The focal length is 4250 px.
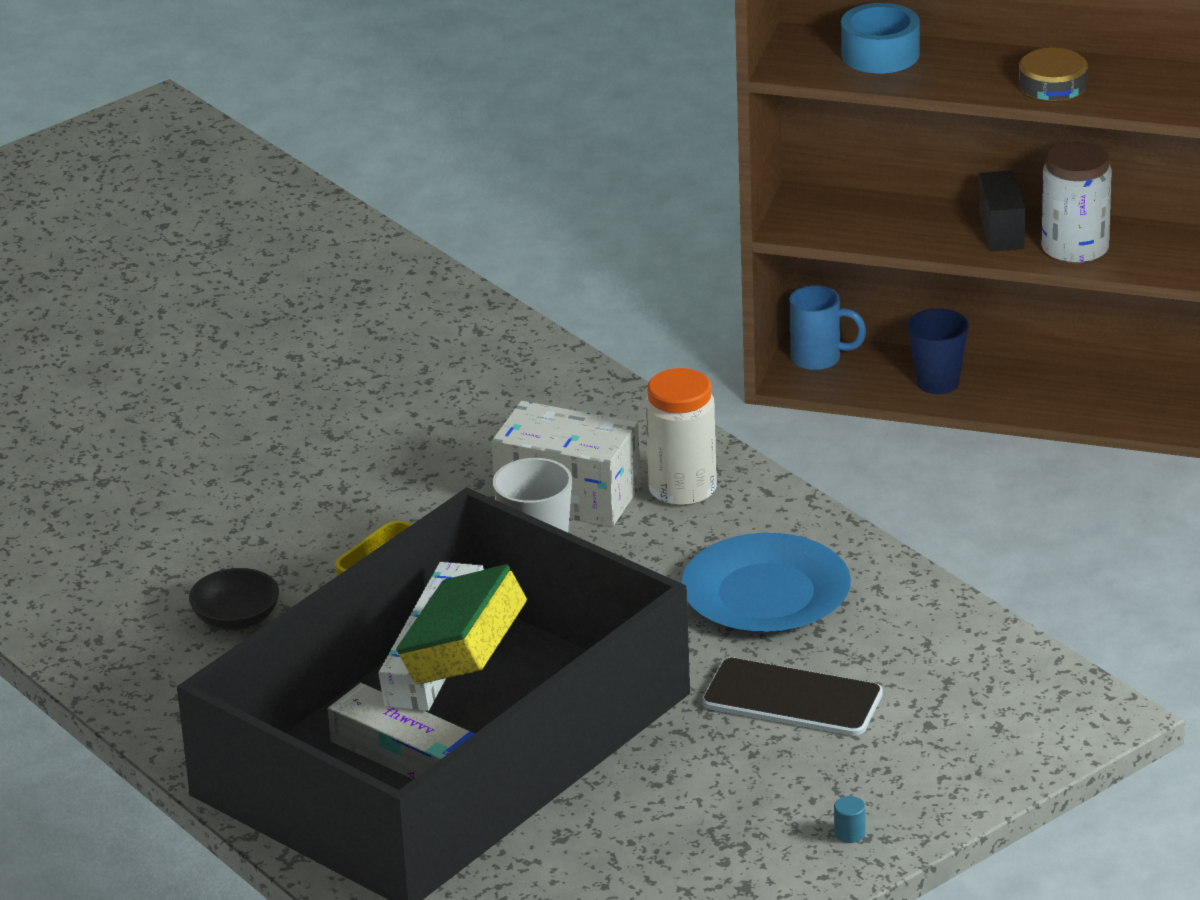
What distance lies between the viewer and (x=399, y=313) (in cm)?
439.8

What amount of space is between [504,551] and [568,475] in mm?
99

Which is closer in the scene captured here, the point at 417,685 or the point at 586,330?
the point at 417,685

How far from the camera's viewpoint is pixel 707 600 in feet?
12.919

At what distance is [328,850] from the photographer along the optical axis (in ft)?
11.940

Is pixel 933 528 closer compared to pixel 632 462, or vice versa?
pixel 632 462

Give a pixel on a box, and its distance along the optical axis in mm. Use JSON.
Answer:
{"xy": [582, 451], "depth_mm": 4037}

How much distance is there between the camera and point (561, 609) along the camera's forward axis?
389.1 cm

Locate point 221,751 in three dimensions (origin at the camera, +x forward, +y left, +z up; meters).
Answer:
(3.678, 0.327, -0.261)

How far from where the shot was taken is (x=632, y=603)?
3.819m

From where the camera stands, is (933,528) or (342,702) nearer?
(342,702)

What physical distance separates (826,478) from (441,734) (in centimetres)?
181.6

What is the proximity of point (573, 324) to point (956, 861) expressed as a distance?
7.424 feet

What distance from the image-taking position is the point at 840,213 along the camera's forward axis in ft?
18.200

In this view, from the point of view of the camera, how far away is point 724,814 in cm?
369.2

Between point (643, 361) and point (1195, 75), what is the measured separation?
0.870 m

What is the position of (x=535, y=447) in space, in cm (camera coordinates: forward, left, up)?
(404.5, 6.1, 0.2)

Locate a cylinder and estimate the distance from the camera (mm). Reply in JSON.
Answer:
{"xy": [849, 819], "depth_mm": 3637}

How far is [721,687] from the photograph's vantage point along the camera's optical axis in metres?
3.830
